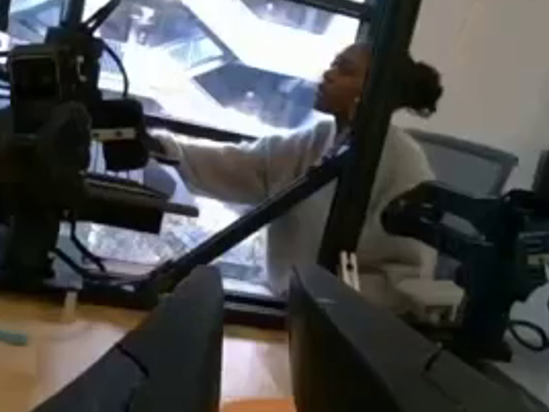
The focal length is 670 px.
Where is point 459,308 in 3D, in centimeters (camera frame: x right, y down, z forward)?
(24.9, 13.9, 94.7)

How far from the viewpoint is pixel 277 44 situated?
346.2 centimetres

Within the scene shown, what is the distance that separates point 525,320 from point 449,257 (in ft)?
0.476

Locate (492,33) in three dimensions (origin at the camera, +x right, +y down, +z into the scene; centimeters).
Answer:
(103.7, -83.3, 330.3)

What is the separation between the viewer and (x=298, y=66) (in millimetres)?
3530

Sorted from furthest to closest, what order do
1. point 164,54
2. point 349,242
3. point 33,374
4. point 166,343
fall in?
point 164,54 → point 349,242 → point 33,374 → point 166,343

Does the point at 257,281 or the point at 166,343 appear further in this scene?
the point at 257,281

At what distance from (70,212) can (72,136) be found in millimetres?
166

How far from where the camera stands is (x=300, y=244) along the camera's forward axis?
87.4 centimetres

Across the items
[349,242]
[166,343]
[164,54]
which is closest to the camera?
[166,343]

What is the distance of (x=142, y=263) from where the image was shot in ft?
2.739

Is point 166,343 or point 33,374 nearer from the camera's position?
point 166,343

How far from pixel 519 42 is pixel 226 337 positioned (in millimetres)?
2996

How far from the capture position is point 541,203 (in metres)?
0.949

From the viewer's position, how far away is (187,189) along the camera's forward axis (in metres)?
1.194

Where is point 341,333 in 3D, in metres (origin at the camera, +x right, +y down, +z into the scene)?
(0.007, 0.015, 0.080)

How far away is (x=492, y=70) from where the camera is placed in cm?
335.6

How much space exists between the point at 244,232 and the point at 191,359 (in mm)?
726

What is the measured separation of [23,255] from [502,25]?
3.059 m

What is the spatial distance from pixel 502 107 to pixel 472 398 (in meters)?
3.549

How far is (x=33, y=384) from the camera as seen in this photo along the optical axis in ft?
1.769

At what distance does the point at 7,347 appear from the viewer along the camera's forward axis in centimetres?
59.2

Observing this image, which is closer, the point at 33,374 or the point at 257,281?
the point at 33,374
